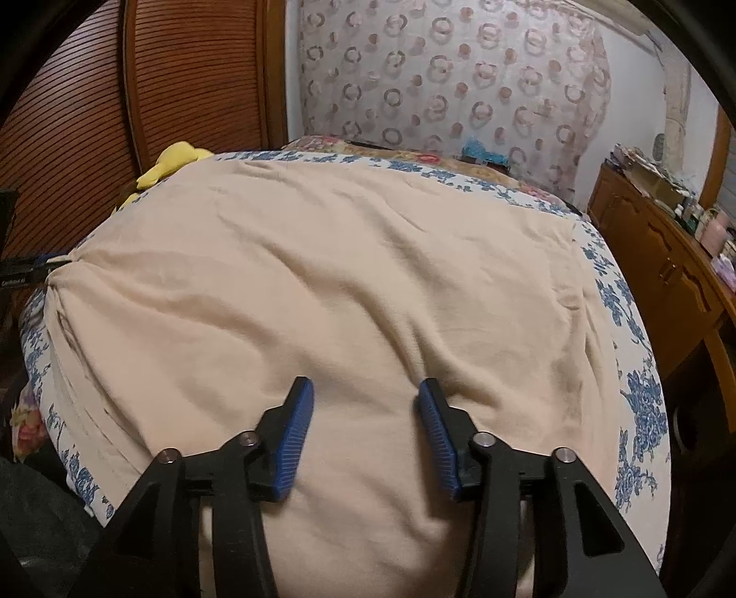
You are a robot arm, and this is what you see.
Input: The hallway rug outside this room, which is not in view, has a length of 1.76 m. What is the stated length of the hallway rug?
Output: The stated length is 1.76 m.
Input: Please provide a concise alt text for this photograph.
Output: A robotic gripper is positioned before a beige cloth spread over a table with a blue and white floral covering.
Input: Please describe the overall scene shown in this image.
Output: Two black gripper fingers with blue pads extend towards a large, wrinkled beige cloth laid over a surface with a blue and white floral pattern. Behind it are a patterned curtain and brown slatted panels, while a wooden cabinet with assorted items on top stands to the right. A yellow object is visible near the far left edge of the cloth.
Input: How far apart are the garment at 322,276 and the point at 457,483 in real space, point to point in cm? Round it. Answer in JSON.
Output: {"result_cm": 14}
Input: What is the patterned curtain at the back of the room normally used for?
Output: It is normally used to cover a window, providing privacy and limiting incoming light.
